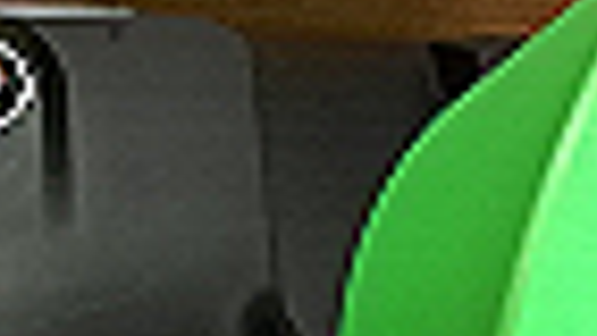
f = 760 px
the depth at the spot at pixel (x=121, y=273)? 444mm or so.
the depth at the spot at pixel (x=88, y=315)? 431mm or so.
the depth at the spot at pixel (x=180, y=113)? 487mm or so.
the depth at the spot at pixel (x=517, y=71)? 134mm or so.
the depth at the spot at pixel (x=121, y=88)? 476mm or so.
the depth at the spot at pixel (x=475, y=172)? 124mm or so.
